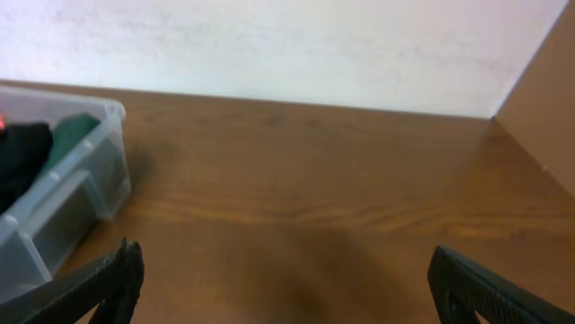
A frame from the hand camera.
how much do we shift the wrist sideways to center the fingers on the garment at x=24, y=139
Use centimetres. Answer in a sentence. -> The lateral offset of the garment at x=24, y=139 from the gripper fingertips is 29.4cm to the left.
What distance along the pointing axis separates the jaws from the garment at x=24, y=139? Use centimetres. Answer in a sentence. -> Looking down the gripper's axis, the fingertips are behind the garment at x=24, y=139 by 23.1cm.
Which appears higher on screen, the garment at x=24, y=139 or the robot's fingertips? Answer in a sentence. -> In the image, the garment at x=24, y=139 appears higher than the robot's fingertips.
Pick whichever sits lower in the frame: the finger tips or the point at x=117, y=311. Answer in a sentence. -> In the frame, the point at x=117, y=311 appears lower than the finger tips.
